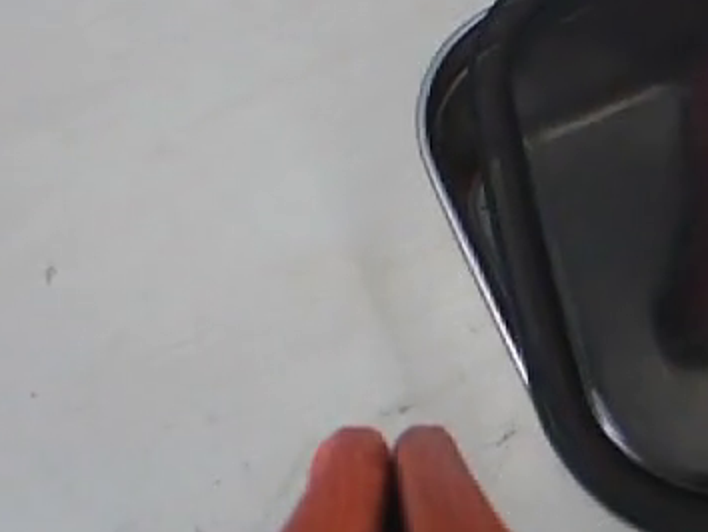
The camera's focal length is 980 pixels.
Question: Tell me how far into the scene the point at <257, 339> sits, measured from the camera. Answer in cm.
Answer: 30.0cm

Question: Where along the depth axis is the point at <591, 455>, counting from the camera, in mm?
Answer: 218mm

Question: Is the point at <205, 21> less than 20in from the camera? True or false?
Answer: true

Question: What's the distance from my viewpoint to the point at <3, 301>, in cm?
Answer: 31.3cm

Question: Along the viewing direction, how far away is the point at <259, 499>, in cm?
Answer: 28.5cm

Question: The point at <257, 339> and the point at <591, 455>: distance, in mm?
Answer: 118mm

